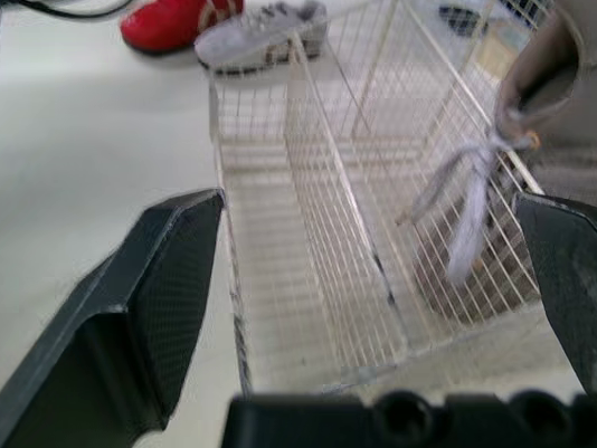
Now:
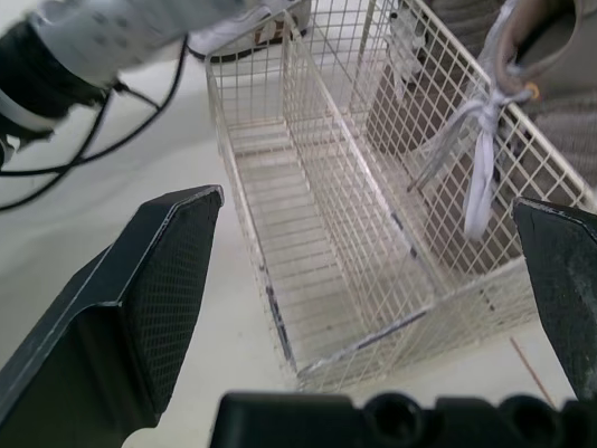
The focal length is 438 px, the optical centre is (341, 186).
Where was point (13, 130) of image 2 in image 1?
moved
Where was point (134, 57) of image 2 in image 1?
moved
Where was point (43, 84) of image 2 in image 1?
moved
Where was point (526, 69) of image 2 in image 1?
[527, 116]
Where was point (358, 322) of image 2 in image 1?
[332, 360]
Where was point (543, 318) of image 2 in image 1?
on the gripper
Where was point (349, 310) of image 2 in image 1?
[325, 344]
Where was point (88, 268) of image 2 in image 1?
on the gripper
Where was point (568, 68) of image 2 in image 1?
[568, 119]
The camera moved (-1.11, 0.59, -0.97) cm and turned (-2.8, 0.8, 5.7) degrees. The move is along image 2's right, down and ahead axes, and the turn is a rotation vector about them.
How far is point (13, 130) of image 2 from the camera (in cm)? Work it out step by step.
Match in image 1: it moved, so can't triangulate
Depth ≈ 25.9 cm
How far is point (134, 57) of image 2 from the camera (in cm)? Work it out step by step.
Match in image 1: it moved, so can't triangulate
Depth ≈ 25.4 cm
